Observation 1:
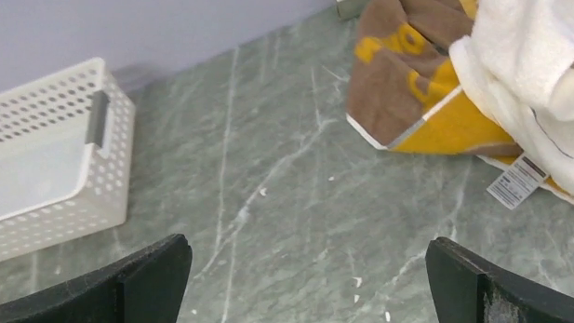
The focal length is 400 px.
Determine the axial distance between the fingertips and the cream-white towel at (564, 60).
200 millimetres.
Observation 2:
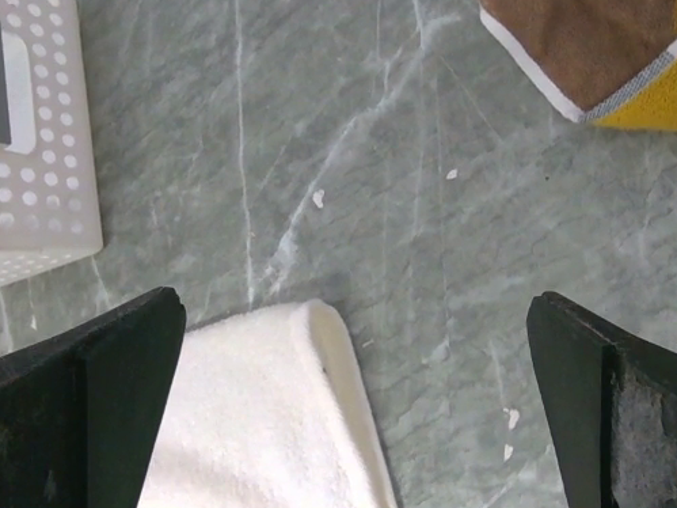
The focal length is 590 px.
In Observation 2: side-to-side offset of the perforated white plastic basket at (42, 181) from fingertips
Left by 199 millimetres.
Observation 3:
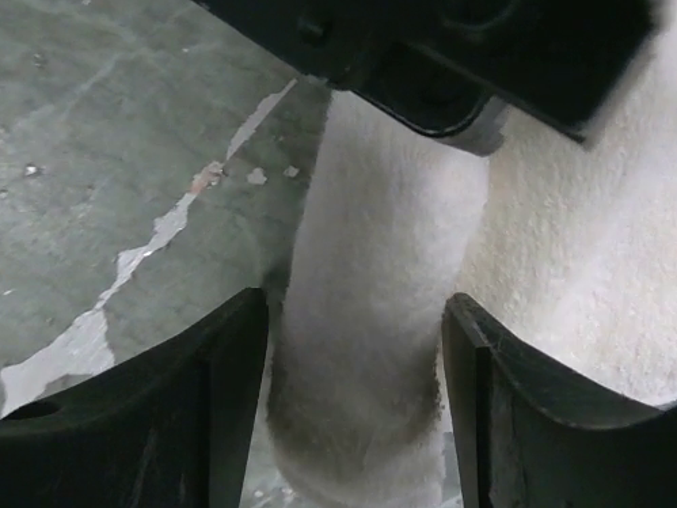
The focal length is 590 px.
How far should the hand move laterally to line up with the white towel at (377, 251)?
Right by 6 millimetres.
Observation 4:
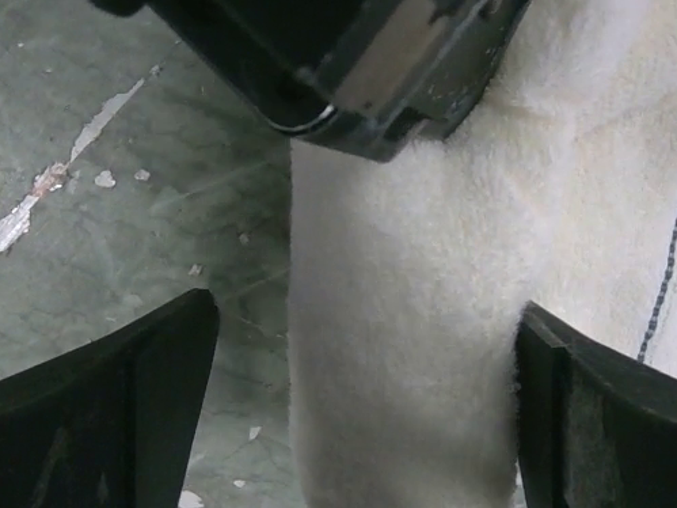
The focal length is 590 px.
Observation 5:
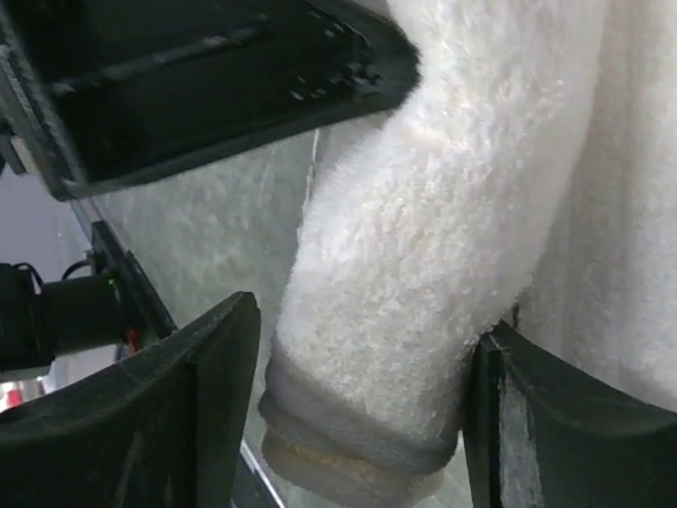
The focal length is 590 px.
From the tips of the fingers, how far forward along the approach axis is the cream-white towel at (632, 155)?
12 millimetres.
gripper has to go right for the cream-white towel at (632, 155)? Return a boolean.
True
